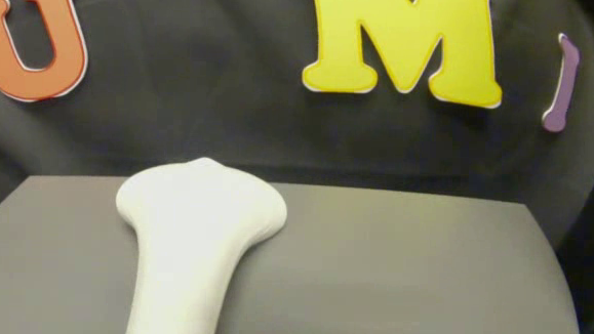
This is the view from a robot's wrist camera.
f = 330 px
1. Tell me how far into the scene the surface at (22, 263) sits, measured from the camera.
6 inches
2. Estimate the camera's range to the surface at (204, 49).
18 inches
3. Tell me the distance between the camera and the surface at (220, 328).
6 inches
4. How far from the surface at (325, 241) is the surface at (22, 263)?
8 inches
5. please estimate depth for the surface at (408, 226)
10 inches
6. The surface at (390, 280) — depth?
8 inches
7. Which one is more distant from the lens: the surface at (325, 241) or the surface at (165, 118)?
the surface at (165, 118)
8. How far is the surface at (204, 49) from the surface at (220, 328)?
18 inches
